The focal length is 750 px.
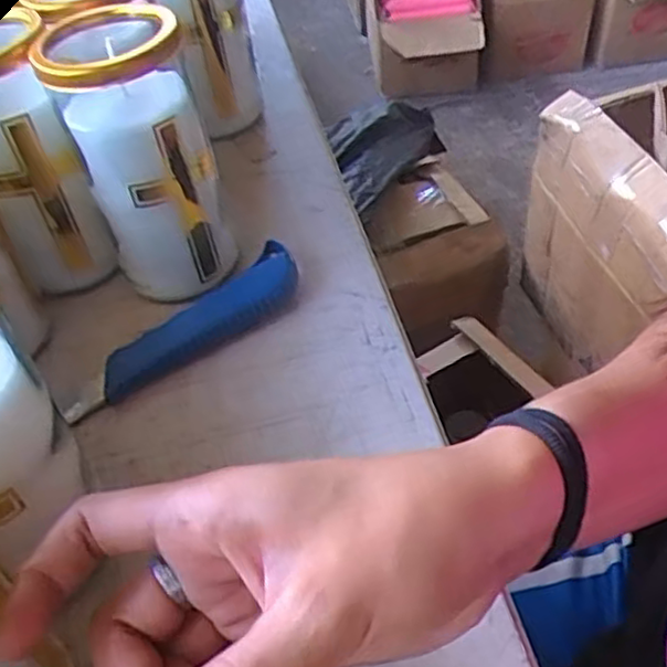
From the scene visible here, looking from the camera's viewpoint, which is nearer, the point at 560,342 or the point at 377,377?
the point at 377,377

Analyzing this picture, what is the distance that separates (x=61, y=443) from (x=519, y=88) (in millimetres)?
1958

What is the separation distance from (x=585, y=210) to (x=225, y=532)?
772mm

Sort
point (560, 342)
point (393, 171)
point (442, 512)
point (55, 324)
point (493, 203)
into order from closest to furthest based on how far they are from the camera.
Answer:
point (442, 512), point (55, 324), point (560, 342), point (393, 171), point (493, 203)

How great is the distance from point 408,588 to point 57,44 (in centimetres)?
31.6

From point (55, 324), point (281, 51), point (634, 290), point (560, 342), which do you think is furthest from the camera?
point (560, 342)

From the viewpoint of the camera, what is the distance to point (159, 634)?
0.226 metres

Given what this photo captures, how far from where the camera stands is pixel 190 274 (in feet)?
1.340

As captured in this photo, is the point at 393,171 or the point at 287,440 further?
the point at 393,171

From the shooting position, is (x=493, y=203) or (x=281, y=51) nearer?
(x=281, y=51)

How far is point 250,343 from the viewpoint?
15.45 inches

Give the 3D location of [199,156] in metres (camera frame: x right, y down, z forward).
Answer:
(-0.067, -0.088, 0.376)

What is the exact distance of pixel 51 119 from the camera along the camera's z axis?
1.198ft

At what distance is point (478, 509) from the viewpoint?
212 millimetres

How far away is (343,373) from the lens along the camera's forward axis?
0.374 meters

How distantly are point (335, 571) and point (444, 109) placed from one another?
1797mm

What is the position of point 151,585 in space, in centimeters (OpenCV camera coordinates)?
(-5.5, 7.6, 22.8)

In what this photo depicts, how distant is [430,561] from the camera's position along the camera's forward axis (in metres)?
0.201

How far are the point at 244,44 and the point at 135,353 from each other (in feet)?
0.793

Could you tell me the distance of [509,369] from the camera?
0.927 meters

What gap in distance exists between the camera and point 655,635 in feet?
1.213

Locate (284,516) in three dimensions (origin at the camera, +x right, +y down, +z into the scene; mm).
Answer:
(-14, 51, 209)

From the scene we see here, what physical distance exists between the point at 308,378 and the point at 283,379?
1.3 cm
